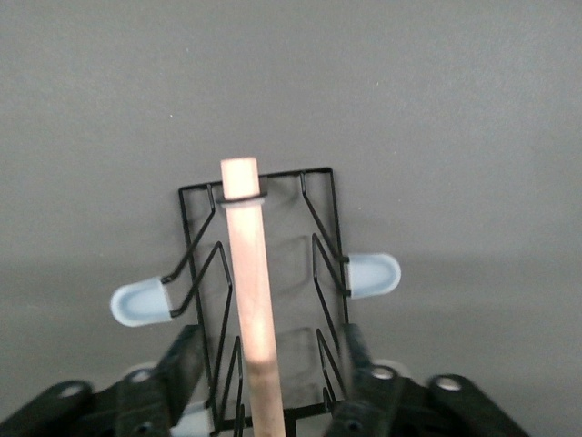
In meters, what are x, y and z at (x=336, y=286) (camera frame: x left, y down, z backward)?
(-0.040, 0.060, -0.331)

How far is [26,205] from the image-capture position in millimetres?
296

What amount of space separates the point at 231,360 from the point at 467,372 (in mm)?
237

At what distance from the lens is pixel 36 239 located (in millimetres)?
300

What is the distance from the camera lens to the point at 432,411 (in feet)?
0.319

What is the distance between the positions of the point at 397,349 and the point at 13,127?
1.291 ft

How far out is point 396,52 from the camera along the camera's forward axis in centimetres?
30.8

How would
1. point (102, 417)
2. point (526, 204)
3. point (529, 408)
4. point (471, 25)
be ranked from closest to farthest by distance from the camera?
point (102, 417) → point (471, 25) → point (526, 204) → point (529, 408)

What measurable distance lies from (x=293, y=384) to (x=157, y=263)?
172 millimetres

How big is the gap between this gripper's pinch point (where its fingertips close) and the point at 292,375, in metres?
0.194

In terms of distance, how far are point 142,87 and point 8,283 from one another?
0.205m

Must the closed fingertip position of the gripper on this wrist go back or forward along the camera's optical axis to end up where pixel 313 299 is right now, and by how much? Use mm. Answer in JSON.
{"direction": "forward", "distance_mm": 166}

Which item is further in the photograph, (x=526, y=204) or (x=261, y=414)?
(x=526, y=204)

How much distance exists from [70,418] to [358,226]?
0.264 metres

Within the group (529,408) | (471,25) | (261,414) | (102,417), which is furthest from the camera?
(529,408)

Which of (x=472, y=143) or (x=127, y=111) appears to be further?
(x=472, y=143)

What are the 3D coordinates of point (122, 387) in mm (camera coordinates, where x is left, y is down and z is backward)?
(54, 52, -110)

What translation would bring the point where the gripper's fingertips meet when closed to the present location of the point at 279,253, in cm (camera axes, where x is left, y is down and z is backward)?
(0.3, -3.4, -15.8)

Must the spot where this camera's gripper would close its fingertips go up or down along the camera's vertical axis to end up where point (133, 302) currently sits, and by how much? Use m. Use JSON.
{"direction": "up", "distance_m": 0.025}

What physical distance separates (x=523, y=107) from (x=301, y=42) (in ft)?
0.700

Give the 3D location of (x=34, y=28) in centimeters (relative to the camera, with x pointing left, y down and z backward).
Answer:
(20.7, -15.4, -27.9)

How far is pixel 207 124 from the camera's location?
0.302 meters

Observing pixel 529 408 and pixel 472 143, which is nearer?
pixel 472 143

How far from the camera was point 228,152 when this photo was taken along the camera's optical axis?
30.6 cm

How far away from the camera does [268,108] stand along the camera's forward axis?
11.98 inches

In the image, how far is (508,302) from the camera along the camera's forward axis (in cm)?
34.8

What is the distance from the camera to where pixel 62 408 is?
97 mm
